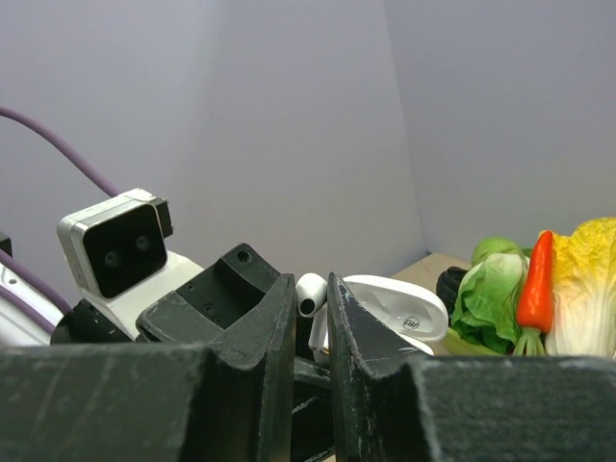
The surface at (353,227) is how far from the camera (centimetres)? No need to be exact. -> 90 centimetres
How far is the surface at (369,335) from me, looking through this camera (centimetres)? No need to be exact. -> 9 centimetres
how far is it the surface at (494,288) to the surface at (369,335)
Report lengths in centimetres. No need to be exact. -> 50 centimetres
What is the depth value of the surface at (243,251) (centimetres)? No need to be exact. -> 22 centimetres
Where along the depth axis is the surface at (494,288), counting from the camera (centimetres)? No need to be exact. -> 53 centimetres
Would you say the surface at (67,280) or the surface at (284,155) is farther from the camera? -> The surface at (284,155)
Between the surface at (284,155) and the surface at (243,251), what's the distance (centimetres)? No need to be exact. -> 59 centimetres
